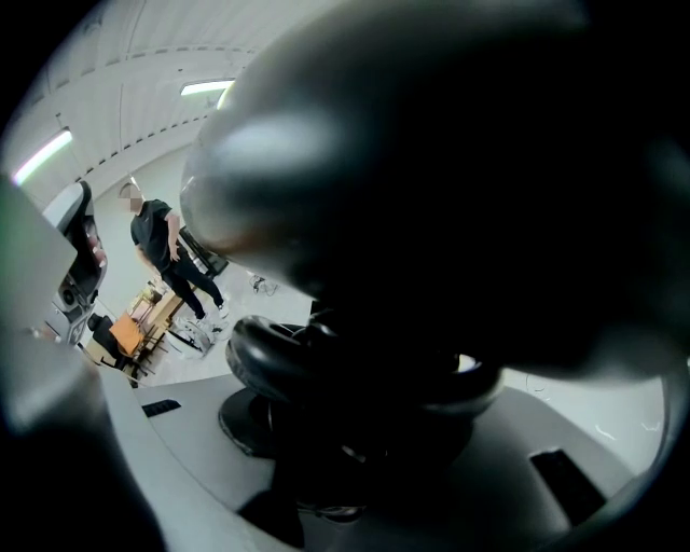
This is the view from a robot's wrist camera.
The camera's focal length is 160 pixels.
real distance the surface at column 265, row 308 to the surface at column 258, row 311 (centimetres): 11
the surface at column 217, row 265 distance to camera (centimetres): 284
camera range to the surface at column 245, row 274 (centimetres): 227
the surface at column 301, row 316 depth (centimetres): 131
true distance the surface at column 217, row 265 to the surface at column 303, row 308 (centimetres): 276
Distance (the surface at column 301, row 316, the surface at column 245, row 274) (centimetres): 156
